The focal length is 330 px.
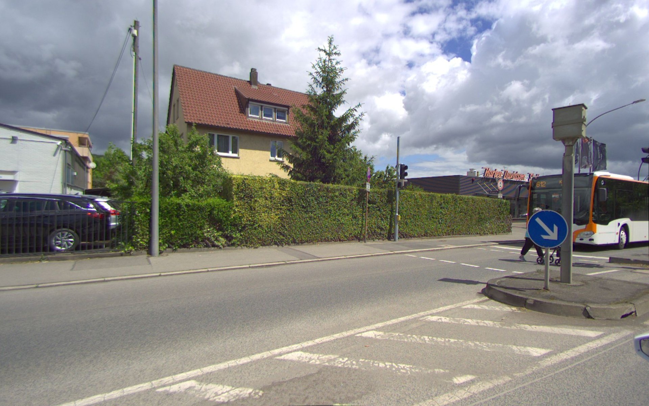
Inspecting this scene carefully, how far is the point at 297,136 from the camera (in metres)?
15.7

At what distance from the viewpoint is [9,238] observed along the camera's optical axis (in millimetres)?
7686

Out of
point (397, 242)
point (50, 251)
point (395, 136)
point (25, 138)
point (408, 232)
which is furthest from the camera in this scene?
point (25, 138)

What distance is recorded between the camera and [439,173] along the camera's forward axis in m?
32.2

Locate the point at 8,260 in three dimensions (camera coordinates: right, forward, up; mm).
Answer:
(-7119, 7449, -1183)

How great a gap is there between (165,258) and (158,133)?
378 centimetres

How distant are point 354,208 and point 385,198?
1.74 m

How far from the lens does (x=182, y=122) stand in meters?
22.3

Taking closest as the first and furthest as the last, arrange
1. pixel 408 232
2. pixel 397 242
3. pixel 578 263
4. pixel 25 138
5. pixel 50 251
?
pixel 50 251
pixel 578 263
pixel 397 242
pixel 408 232
pixel 25 138

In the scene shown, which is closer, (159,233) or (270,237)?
(159,233)

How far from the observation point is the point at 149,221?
892 centimetres

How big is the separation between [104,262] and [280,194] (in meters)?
5.20

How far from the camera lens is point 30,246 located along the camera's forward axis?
897cm

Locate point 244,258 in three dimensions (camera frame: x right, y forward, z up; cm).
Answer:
(-217, 881, -134)

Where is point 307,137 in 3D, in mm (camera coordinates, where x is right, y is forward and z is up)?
(-999, 17006, 3343)

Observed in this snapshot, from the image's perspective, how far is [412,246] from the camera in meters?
11.9

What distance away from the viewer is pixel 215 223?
10.1 meters

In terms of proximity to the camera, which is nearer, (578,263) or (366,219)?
(578,263)

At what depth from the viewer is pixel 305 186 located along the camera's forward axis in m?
11.6

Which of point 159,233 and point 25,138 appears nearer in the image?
point 159,233

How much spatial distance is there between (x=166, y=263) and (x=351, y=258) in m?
4.65

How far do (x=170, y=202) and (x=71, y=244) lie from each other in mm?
2441

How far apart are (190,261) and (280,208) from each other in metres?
3.64
